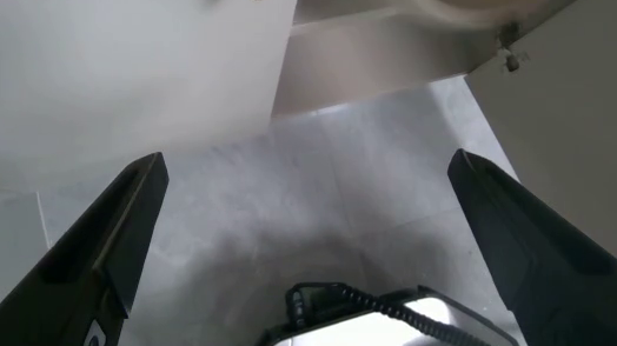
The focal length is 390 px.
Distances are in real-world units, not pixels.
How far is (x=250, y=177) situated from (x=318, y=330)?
1.141 feet

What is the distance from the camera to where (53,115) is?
13.24 inches

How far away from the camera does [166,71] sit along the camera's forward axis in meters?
0.319

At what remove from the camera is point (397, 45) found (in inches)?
29.50

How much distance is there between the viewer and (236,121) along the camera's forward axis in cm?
54.4

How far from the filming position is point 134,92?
340mm

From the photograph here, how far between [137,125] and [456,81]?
2.255ft

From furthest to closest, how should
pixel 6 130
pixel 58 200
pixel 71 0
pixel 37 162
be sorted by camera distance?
pixel 58 200, pixel 37 162, pixel 6 130, pixel 71 0

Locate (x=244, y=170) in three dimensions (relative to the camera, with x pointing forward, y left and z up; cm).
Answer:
(74.4, 12.7, 0.5)

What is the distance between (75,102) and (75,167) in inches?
10.49

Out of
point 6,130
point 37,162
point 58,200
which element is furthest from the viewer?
point 58,200

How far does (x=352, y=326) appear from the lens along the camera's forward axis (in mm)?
495

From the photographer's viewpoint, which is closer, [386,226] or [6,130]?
[6,130]

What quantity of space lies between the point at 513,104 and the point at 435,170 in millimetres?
212

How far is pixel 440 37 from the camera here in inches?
29.85

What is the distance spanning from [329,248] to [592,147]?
1.480 feet

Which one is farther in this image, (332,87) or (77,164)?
(332,87)

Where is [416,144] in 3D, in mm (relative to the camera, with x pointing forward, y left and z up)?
(824, -224, 60)

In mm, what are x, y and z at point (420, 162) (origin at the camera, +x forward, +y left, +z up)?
(822, -234, 20)

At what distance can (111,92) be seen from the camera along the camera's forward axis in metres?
0.325

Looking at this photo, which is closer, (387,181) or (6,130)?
(6,130)

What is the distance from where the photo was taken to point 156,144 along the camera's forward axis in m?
0.543

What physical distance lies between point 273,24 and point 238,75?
0.299ft
